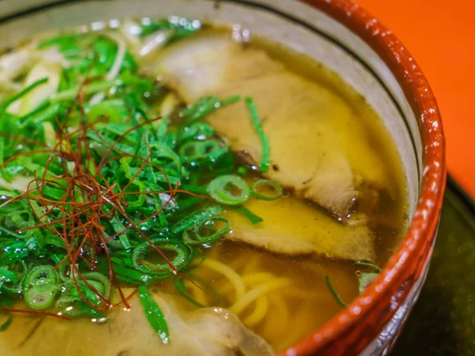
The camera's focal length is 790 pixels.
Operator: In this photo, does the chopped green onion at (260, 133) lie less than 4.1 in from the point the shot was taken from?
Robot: No.
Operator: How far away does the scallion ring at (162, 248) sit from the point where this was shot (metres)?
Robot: 0.206 m.
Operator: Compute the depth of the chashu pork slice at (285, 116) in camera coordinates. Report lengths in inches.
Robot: 9.3 in.
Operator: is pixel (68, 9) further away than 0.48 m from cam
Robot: No.
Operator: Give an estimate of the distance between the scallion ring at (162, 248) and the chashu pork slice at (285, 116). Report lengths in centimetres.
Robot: 5.9 cm.
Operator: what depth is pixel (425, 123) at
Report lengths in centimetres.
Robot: 18.8 cm.
